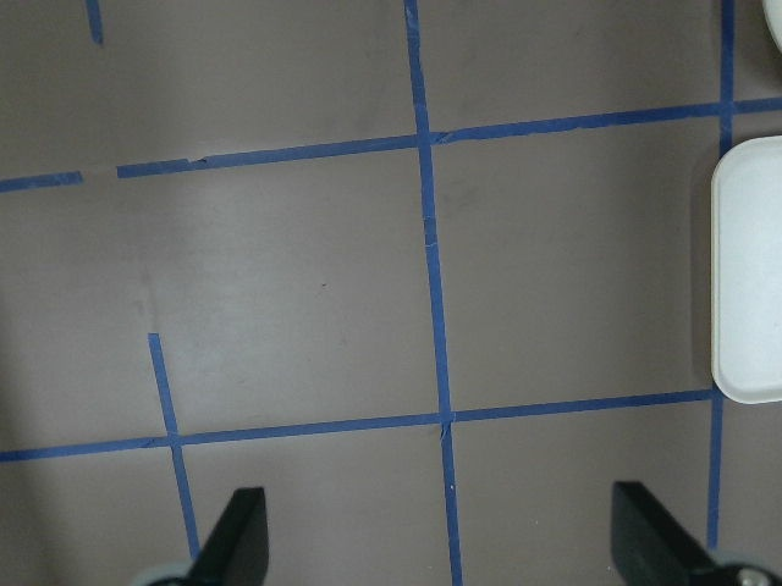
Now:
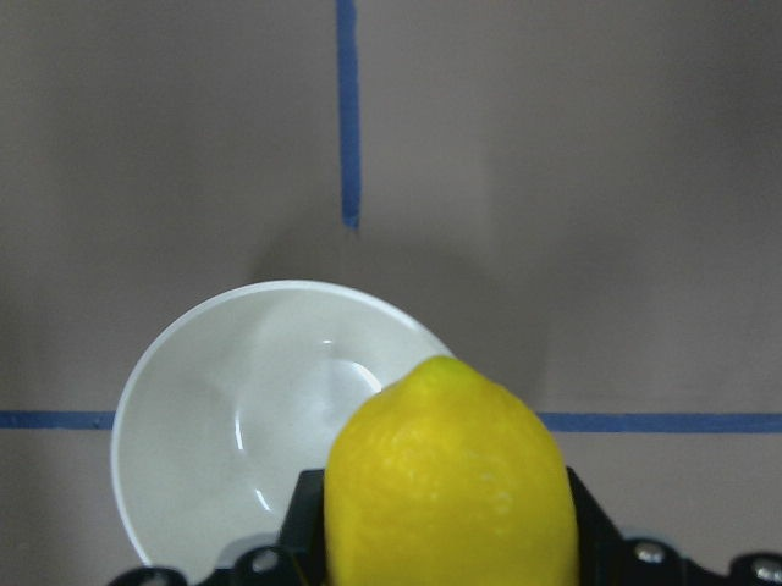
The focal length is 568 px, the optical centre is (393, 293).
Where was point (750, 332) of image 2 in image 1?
[347, 88]
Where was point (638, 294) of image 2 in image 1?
[277, 70]
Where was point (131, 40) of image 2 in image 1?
out of view
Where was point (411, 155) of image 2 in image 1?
out of view
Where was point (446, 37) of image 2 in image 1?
out of view
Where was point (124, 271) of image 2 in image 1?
out of view
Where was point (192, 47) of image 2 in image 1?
out of view
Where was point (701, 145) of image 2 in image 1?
out of view
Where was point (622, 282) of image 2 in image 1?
[266, 63]
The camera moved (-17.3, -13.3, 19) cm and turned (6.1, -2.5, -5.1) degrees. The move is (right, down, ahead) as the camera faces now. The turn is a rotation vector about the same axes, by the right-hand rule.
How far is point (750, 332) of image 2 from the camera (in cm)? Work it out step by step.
Same point in image 1: (347, 88)
Lens distortion: small
Corrected for the turn = (347, 88) rotated by (-6.1, 2.5, 5.1) degrees = (388, 152)
Disparity in x = 388 - 750 = -362 px
Pixels from centre = 388 - 393 = -5 px
Depth = (focal length × move right - pixels from centre × move ahead) / disparity = (568 × (-17.3) - (-5) × 19) / (-362) = (-9826.4 - (-95)) / (-362) = -9731.4 / (-362) = 26.9 cm
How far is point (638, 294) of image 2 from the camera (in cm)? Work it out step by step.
Same point in image 1: (277, 70)
Lens distortion: small
Corrected for the turn = (277, 70) rotated by (-6.1, 2.5, 5.1) degrees = (323, 131)
Disparity in x = 323 - 638 = -315 px
Pixels from centre = 323 - 393 = -70 px
Depth = (focal length × move right - pixels from centre × move ahead) / disparity = (568 × (-17.3) - (-70) × 19) / (-315) = (-9826.4 - (-1330)) / (-315) = -8496.4 / (-315) = 27.0 cm
